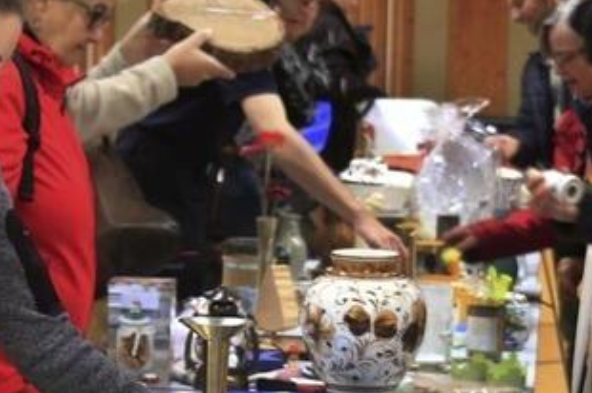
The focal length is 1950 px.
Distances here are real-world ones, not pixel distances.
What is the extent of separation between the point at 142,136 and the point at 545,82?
328 centimetres

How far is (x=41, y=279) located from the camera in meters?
2.89

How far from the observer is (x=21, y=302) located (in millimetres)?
2873

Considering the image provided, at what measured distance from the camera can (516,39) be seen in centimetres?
1140

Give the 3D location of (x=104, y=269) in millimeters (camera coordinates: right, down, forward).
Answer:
(-442, 169, 4487)

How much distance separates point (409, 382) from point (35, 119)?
96 cm

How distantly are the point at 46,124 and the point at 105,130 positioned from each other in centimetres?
79

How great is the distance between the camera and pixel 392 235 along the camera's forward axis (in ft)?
16.2

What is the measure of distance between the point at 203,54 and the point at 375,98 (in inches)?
178

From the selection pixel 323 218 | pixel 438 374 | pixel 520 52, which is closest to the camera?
pixel 438 374

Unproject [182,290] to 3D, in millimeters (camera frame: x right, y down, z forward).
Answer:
(-297, 247, 5098)

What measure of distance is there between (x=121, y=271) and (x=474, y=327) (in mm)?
850

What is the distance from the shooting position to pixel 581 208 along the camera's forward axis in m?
4.67

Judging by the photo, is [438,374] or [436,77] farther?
[436,77]

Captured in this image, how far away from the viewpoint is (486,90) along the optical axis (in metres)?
11.4

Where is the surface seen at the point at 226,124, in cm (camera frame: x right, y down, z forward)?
(-19, -19, 531)

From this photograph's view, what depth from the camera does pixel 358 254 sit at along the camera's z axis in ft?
11.6

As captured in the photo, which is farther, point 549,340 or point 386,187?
point 386,187

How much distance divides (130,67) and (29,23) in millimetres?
874

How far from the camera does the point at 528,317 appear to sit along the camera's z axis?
460 cm

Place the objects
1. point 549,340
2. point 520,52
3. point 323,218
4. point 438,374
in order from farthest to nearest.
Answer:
point 520,52, point 323,218, point 549,340, point 438,374

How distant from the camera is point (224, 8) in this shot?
480 cm

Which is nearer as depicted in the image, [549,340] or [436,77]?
[549,340]
